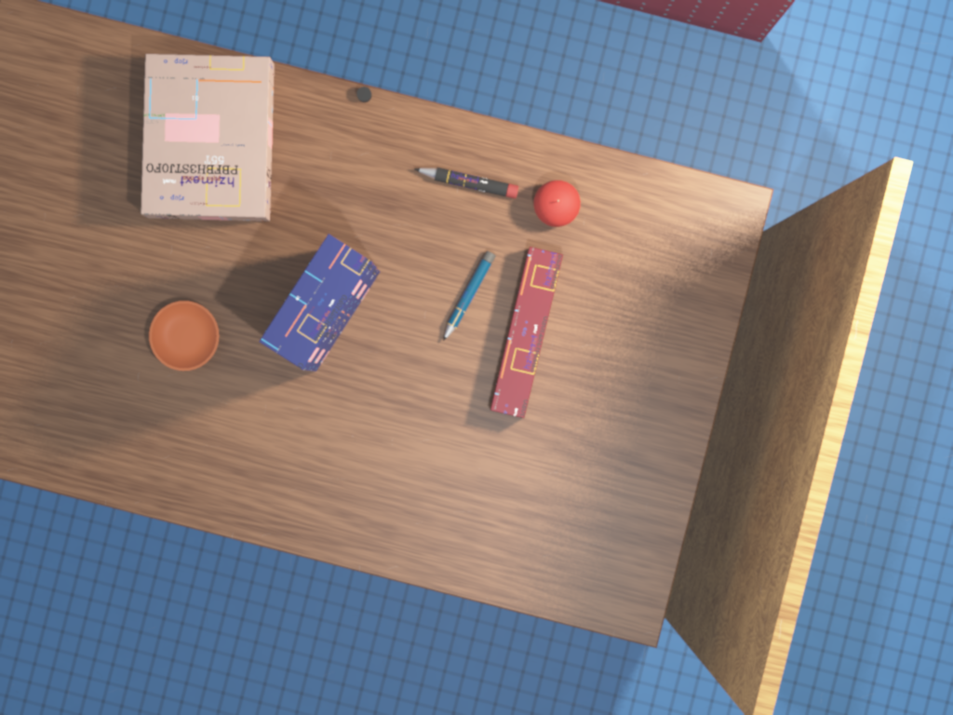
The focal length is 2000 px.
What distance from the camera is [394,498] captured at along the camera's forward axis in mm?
2578

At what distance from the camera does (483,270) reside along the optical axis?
2.569 metres

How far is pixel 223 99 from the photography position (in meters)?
2.528

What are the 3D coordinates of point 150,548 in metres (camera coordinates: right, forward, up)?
(-0.545, 3.350, -0.320)

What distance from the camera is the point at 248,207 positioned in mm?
2526

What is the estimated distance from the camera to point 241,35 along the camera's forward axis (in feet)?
11.037

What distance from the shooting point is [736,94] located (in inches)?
132.36

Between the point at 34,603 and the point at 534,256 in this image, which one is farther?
the point at 34,603

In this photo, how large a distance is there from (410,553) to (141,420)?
38.6 centimetres

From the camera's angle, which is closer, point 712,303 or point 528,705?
point 712,303

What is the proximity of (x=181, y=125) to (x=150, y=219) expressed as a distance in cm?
13.7

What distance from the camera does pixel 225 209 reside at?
8.286 ft

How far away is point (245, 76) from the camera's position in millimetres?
2528

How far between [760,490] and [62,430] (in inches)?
35.20

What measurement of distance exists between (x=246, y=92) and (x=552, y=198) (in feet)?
1.341

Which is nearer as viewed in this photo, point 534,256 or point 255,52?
point 534,256

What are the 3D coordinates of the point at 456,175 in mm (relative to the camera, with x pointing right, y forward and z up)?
(-26, 2568, 233)
